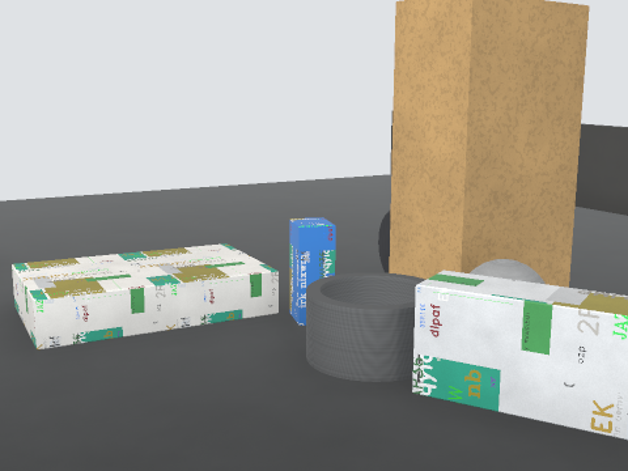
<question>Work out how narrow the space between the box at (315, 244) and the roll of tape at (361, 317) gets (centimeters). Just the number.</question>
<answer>3.0</answer>
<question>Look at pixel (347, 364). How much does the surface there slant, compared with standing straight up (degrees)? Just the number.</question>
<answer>0</answer>
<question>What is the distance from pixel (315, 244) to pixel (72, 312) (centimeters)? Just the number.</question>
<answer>17.9</answer>
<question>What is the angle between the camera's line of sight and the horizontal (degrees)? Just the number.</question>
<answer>11</answer>
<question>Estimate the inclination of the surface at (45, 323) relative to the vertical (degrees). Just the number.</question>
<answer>0</answer>
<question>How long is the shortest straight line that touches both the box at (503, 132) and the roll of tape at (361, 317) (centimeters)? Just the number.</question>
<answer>2.9</answer>
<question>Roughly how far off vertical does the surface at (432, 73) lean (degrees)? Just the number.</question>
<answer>0</answer>
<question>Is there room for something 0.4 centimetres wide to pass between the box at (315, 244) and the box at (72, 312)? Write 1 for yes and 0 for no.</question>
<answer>1</answer>
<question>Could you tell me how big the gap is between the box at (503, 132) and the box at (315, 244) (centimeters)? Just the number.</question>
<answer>5.6</answer>
